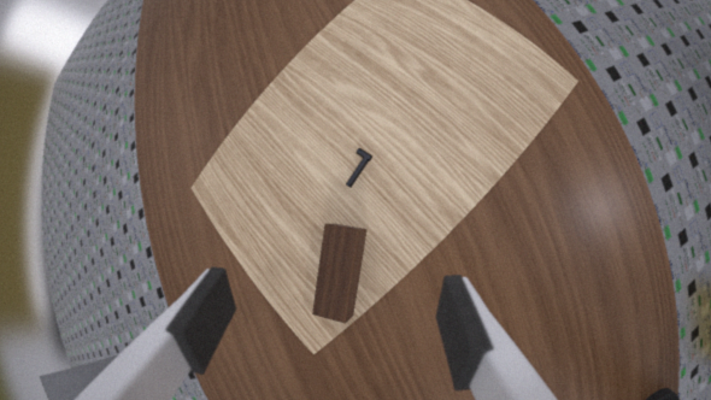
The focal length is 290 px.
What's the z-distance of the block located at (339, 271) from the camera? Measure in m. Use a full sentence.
The block located at (339, 271) is at a depth of 0.269 m.

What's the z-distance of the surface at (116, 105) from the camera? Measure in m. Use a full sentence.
The surface at (116, 105) is at a depth of 1.641 m.

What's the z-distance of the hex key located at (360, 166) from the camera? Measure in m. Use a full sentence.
The hex key located at (360, 166) is at a depth of 0.295 m.

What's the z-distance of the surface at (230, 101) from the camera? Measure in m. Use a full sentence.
The surface at (230, 101) is at a depth of 0.367 m.

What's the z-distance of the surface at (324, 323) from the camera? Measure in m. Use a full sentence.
The surface at (324, 323) is at a depth of 0.299 m.

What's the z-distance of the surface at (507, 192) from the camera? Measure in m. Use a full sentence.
The surface at (507, 192) is at a depth of 0.256 m.

